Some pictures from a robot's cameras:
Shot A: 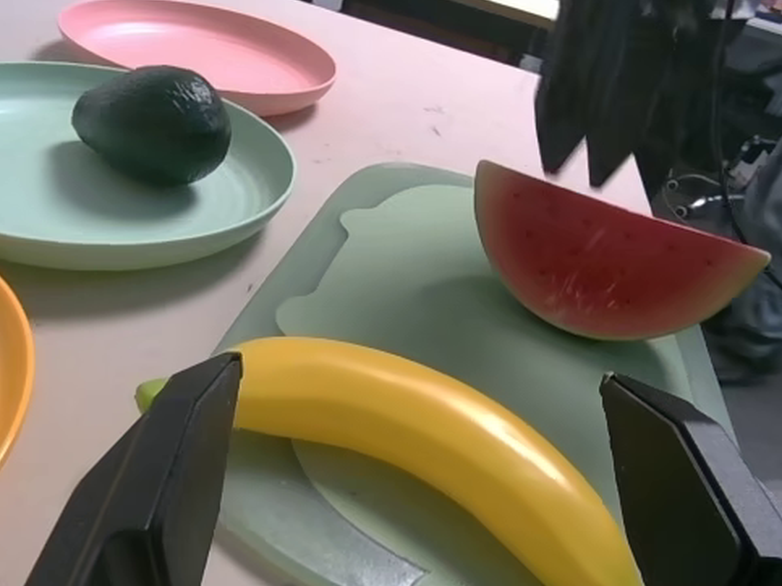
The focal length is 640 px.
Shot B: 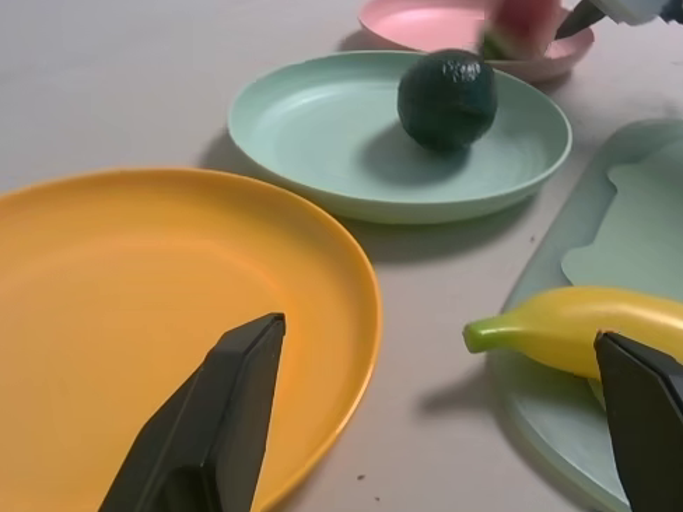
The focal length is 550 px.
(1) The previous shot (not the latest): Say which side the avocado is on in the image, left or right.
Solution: left
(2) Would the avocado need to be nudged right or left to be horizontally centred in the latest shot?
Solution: left
